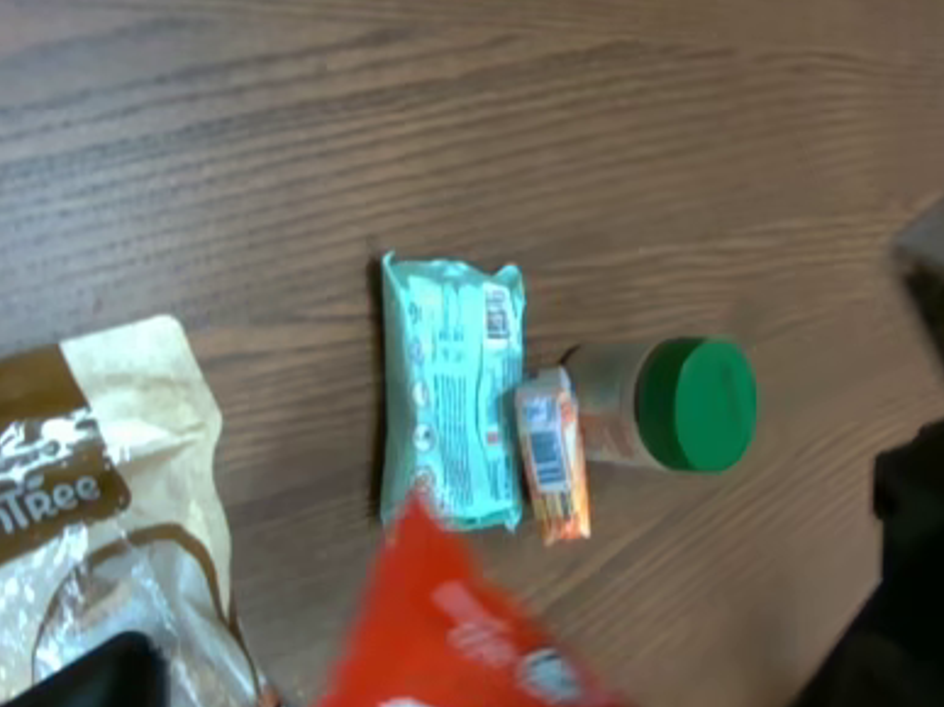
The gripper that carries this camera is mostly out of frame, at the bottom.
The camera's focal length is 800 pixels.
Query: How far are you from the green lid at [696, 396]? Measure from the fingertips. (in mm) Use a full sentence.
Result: The green lid at [696, 396] lies roughly 295 millimetres from the fingertips.
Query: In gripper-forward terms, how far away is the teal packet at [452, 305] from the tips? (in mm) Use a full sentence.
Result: Along the gripper's pointing direction, the teal packet at [452, 305] lies ahead of the fingertips by 275 millimetres.
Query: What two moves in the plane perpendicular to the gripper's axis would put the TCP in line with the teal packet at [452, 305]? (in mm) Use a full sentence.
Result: To center the teal packet at [452, 305] on the tool axis, the gripper moves 15 millimetres left and 52 millimetres down.
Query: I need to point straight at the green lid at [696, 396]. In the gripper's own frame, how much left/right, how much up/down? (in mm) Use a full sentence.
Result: In the end effector's frame, pointing the fingers straight at the green lid at [696, 396] calls for a shift of 99 millimetres right and 91 millimetres down.
